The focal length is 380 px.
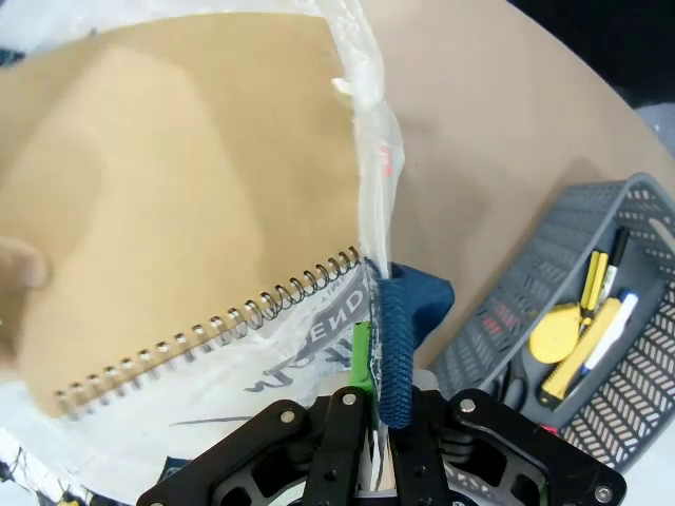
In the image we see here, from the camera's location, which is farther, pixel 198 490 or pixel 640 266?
pixel 640 266

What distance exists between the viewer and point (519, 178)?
35.5 centimetres

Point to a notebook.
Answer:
(179, 179)

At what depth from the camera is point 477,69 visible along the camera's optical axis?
13.23 inches

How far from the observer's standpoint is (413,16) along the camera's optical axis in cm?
33.0

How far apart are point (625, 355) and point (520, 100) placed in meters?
0.326

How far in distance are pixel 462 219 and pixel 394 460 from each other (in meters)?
0.323

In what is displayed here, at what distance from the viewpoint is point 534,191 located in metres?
0.356

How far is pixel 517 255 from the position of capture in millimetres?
367

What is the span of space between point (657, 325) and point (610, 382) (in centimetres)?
9.0

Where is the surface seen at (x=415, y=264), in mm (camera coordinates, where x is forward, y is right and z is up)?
(383, 78, -3)

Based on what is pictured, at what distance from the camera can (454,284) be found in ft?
1.257

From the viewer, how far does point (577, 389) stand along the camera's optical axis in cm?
36.1

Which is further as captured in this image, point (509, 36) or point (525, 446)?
point (509, 36)

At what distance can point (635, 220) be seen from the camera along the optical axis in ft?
0.959

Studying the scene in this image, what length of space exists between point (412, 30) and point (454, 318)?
30.3 centimetres

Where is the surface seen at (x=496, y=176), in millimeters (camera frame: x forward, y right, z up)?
(358, 159, 85)
